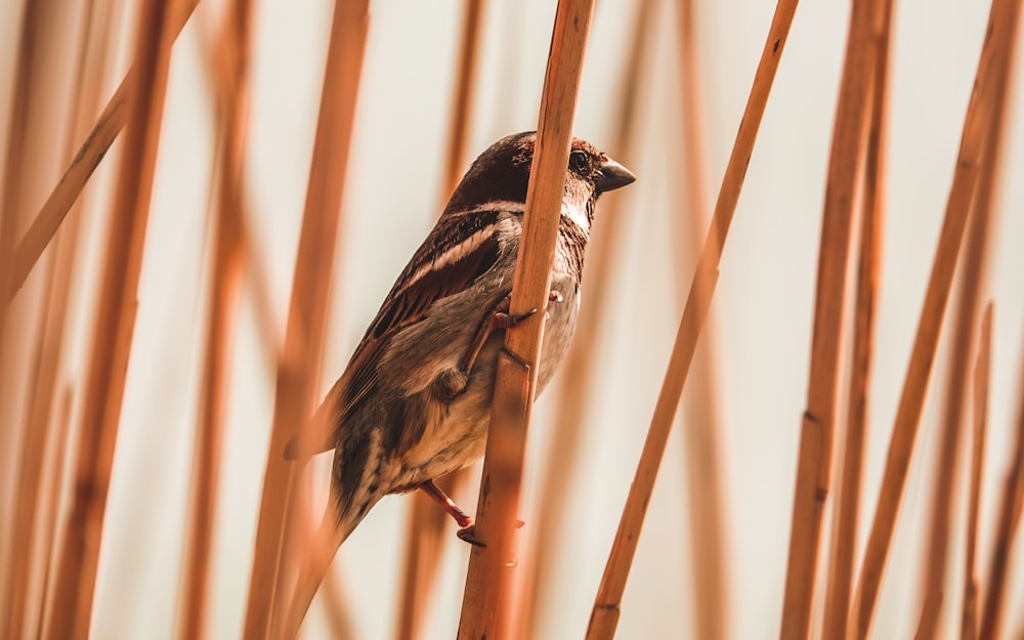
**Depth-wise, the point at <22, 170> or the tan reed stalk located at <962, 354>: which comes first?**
The point at <22, 170>.

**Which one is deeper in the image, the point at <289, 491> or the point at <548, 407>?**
The point at <548, 407>.

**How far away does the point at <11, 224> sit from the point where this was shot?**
36.4cm.

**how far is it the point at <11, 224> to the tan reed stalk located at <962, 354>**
24.3cm.

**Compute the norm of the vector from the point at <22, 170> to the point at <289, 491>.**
9.2cm.

